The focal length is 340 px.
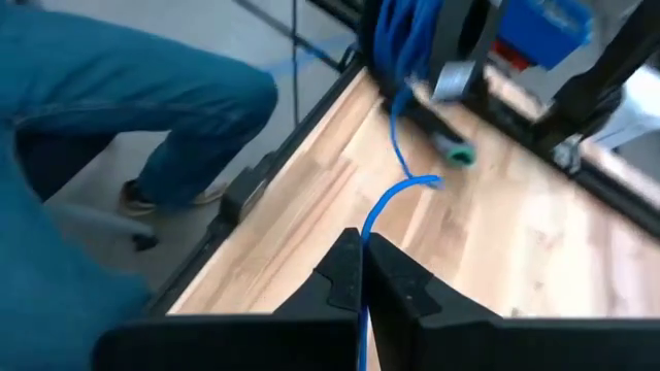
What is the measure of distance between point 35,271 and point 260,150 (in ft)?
3.284

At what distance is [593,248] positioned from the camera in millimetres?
570

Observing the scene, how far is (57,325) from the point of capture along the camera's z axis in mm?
341

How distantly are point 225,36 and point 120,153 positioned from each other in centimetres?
77.8

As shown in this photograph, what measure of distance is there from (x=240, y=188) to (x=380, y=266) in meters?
0.275

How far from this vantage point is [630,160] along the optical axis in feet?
7.801

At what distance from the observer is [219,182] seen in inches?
45.20

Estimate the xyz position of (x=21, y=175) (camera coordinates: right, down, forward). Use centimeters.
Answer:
(-43.0, -1.6, 45.7)

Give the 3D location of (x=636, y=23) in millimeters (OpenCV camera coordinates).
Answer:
(384, -207, 417)

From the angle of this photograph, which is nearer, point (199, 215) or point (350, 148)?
point (350, 148)

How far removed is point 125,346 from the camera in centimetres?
3.5

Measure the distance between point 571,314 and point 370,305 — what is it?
21.28 inches

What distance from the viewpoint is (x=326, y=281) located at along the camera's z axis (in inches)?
2.75

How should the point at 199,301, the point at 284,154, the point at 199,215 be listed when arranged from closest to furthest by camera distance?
1. the point at 199,301
2. the point at 284,154
3. the point at 199,215

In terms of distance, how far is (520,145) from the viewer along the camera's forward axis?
63.7 cm

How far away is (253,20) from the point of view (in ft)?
5.470

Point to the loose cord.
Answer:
[363, 232]

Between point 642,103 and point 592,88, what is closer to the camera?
point 592,88
